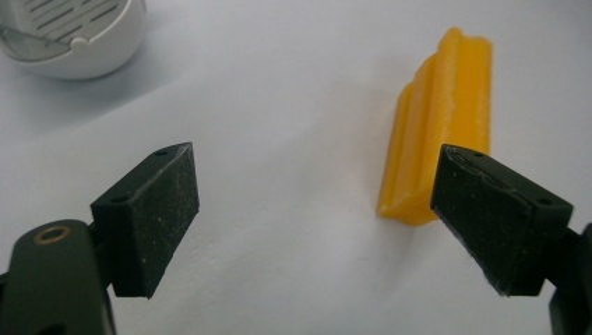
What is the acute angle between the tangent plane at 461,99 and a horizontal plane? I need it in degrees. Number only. 2
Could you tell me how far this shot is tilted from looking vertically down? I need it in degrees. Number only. 24
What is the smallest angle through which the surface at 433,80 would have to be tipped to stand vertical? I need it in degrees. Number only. 0
